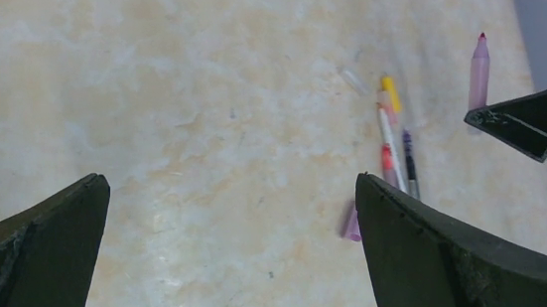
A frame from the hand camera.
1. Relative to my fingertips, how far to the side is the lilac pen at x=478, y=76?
24.7 cm right
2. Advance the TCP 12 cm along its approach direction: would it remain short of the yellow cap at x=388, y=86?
yes
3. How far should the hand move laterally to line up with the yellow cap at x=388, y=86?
18.0 cm right
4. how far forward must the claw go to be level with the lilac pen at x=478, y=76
23.2 cm
